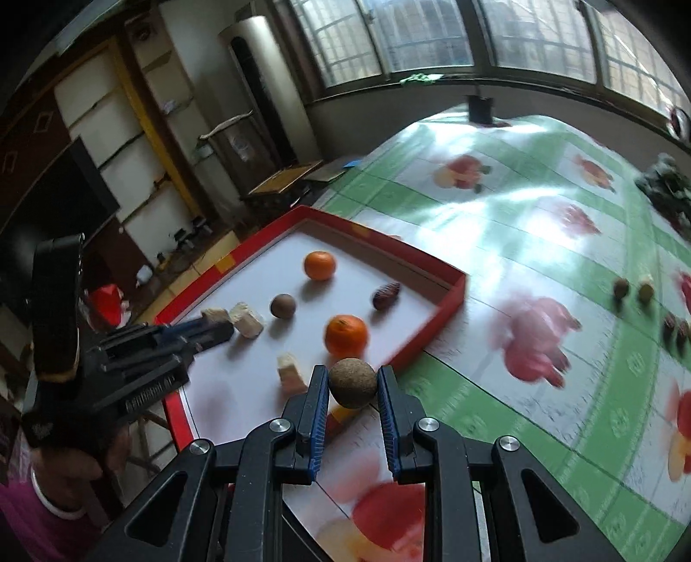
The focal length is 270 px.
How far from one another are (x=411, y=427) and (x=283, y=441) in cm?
4.1

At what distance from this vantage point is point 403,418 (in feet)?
0.28

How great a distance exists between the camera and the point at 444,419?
0.16m

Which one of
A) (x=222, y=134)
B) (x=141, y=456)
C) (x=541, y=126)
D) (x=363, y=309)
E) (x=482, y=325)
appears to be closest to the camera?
(x=482, y=325)

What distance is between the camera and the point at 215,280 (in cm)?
33.0

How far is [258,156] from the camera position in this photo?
1541mm

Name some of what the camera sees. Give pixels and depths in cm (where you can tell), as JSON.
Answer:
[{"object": "brown round fruit", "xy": [352, 383], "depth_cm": 11.1}, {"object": "green fruit-print tablecloth", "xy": [622, 288]}]

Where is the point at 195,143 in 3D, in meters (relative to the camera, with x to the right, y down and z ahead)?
(-1.084, -1.169, 1.403)

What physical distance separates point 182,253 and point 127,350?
72.54 inches

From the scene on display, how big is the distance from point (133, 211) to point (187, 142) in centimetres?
62.4

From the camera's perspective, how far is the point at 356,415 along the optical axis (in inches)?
7.20

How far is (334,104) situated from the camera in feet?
4.88

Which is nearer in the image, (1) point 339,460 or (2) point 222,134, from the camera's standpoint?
(1) point 339,460

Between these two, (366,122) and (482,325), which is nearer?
(482,325)

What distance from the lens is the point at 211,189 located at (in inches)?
65.48

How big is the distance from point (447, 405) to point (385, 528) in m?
0.10

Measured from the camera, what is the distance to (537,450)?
0.12m

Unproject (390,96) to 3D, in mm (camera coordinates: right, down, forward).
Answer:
(254, -1257, 1204)
